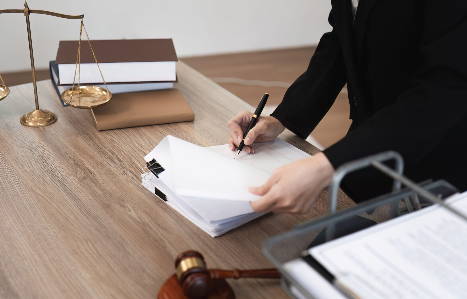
Work out whether the fountain pen at (x=252, y=121) or the white document at (x=204, y=179) is the more distant one.
Answer: fountain pen
What gripper opening do I need for the fountain pen at (x=252, y=121) (cm)? Leave out the unit.
Answer: 1.1
Estimate the physical length of the scale chain at (x=80, y=62) from the picture. (in cm) Leave out the unit.
Answer: 17.9
